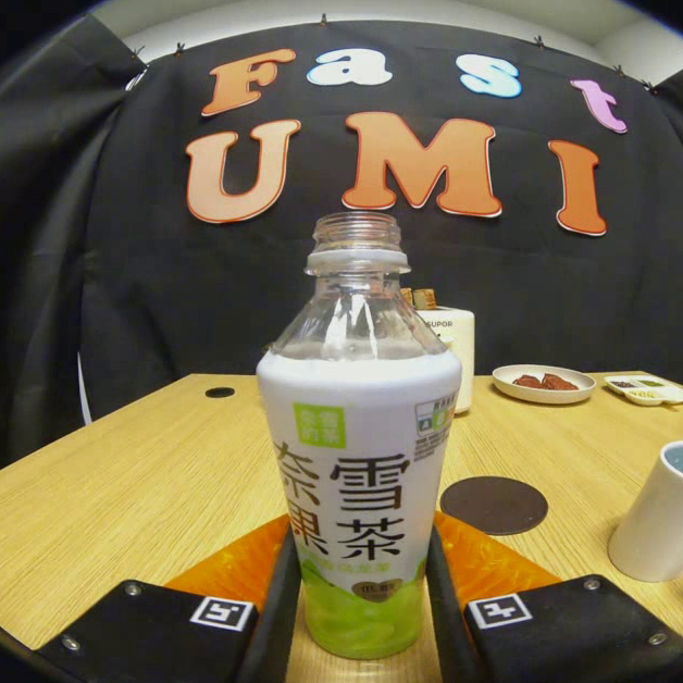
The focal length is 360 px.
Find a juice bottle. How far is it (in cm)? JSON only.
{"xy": [358, 439], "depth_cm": 8.1}
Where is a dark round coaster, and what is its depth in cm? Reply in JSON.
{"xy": [494, 505], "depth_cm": 24.2}
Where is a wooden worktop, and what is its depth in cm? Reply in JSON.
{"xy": [115, 493], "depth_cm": 24.1}
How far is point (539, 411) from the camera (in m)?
0.453
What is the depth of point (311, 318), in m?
0.091
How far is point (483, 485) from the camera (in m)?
0.273
